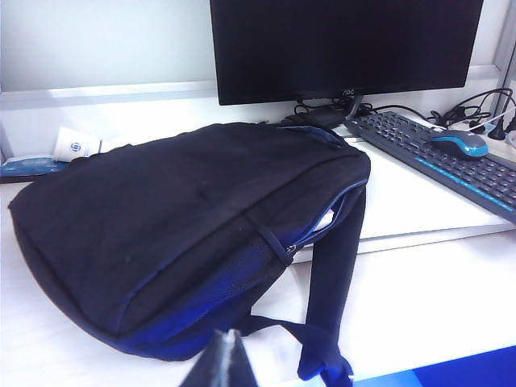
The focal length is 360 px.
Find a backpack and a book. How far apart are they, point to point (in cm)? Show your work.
Backpack: at (178, 218), depth ≈ 39.2 cm
Book: at (324, 220), depth ≈ 44.9 cm
Offset across the image ≈ 16.6 cm
Depth offset = 44.9 − 39.2 = 5.7 cm
Distance = √(offset across the image² + depth offset²) = √(16.6² + 5.7²) = 17.6 cm
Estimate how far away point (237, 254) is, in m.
0.38
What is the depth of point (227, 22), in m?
0.66
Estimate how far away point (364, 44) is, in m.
0.71
